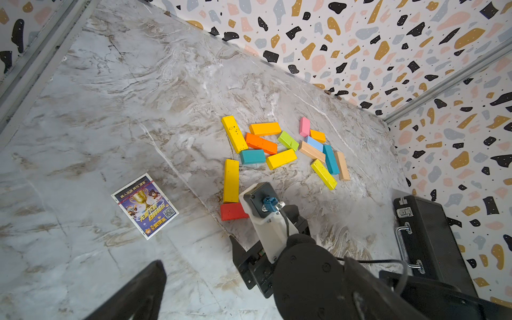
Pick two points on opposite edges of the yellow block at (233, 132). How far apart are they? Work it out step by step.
Physical size ≈ 8.8 cm
Edge pixels: (226, 116), (242, 150)
Size in the image = √((242 - 226)² + (150 - 116)²) = 38 px
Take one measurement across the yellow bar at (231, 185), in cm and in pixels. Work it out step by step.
Physical size ≈ 8.8 cm
Edge pixels: (231, 159), (231, 202)
Size in the image = 202 - 159 = 43 px
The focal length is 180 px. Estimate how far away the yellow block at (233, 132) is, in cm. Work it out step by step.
Depth = focal length × physical size / size in the image = 180 × 8.8 / 38 = 41.7 cm
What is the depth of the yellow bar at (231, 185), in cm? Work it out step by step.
Depth = focal length × physical size / size in the image = 180 × 8.8 / 43 = 36.8 cm
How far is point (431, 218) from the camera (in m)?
0.575
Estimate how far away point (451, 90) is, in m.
0.681
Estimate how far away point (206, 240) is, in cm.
33.3
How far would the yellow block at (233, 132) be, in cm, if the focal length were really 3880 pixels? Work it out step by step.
Depth = focal length × physical size / size in the image = 3880 × 8.8 / 38 = 898.5 cm
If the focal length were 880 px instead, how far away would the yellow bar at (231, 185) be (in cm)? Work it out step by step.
Depth = focal length × physical size / size in the image = 880 × 8.8 / 43 = 180.1 cm
